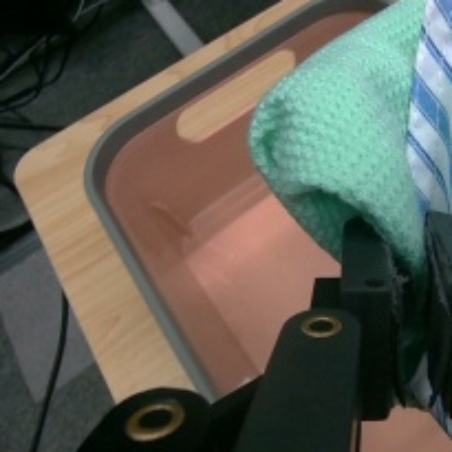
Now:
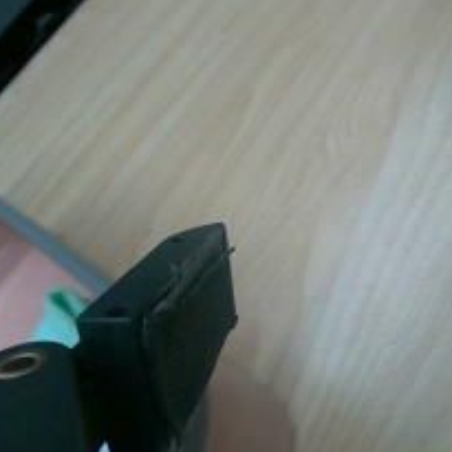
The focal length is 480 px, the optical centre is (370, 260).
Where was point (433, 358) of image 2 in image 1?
out of view
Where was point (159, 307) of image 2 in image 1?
on the gripper
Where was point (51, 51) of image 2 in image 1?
out of view
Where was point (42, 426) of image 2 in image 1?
on the gripper
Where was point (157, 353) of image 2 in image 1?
on the gripper
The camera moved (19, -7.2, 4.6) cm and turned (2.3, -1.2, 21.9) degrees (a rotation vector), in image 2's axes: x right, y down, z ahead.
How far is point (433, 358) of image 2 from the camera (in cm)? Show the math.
Match in image 1: out of view, so can't triangulate
Depth by eye ≈ 19.8 cm
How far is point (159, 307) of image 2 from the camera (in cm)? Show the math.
Match in image 1: it moves with the camera, so can't triangulate
Depth by eye ≈ 7.5 cm
